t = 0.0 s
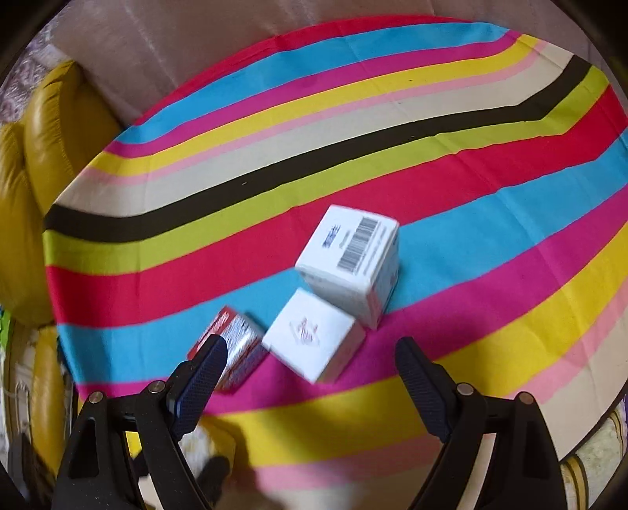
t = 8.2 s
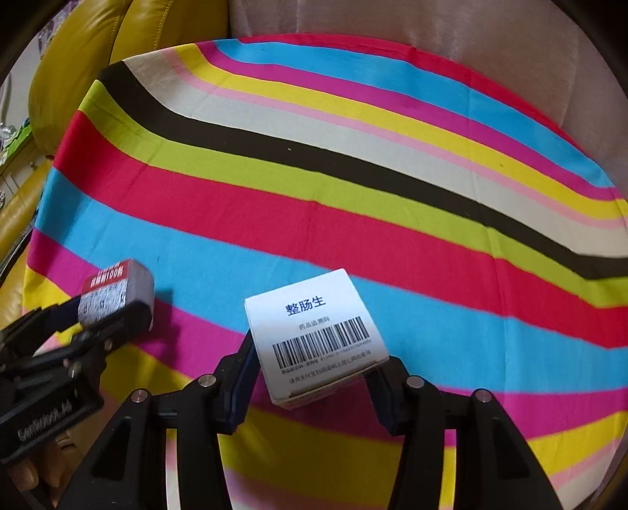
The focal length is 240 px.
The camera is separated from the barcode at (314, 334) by 8.6 cm.
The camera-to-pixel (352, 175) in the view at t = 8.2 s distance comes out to 22.7 cm.
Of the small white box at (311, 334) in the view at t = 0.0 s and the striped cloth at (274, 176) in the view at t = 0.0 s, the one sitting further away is the striped cloth.
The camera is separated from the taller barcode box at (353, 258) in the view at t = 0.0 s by 10.2 cm.
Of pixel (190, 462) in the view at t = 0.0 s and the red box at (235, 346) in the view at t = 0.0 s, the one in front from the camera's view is pixel (190, 462) in the view at t = 0.0 s.
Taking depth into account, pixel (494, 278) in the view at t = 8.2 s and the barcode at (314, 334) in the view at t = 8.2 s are 18.1 cm apart.
